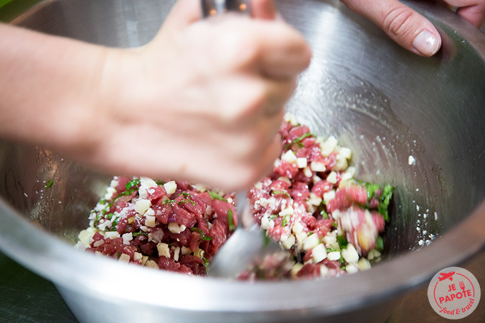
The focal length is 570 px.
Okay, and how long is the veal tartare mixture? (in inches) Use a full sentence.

The longest measurement of the veal tartare mixture is around 7.9 in.

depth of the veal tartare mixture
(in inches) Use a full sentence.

In camera coordinates, the veal tartare mixture has a depth of 14.7 in.

